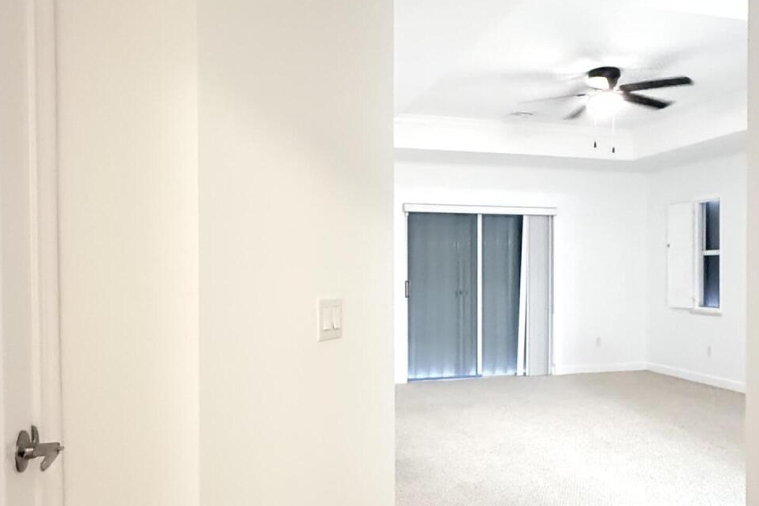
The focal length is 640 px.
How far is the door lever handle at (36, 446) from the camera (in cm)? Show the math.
Opposite edges: (14, 448), (64, 448)
Real span ≈ 8.5 cm
Apparent span = 64 − 14 = 50 px
Depth = focal length × real span / apparent span = 640 × 8.5 / 50 = 108.8 cm
